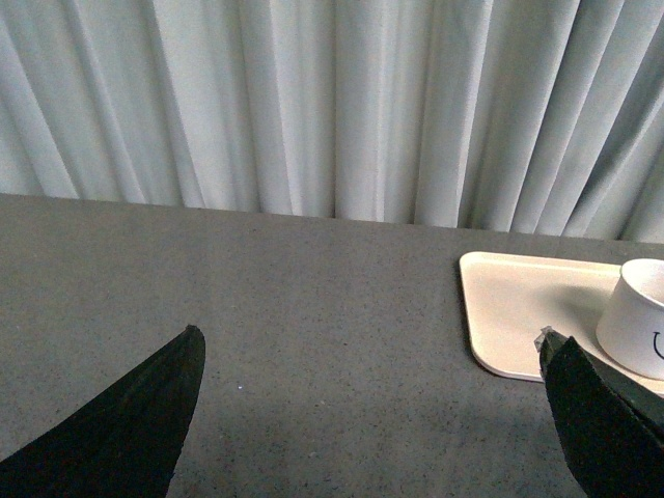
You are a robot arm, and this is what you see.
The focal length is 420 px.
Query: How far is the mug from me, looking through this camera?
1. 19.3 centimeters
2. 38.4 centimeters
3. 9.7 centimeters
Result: 2. 38.4 centimeters
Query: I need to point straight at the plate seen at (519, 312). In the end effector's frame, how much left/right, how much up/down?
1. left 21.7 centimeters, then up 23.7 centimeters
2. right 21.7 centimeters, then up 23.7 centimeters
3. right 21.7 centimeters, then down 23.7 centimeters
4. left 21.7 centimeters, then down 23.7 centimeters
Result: 3. right 21.7 centimeters, then down 23.7 centimeters
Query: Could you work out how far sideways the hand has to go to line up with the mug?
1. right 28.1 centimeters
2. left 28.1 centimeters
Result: 1. right 28.1 centimeters
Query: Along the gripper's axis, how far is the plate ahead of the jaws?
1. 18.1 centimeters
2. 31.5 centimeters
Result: 2. 31.5 centimeters
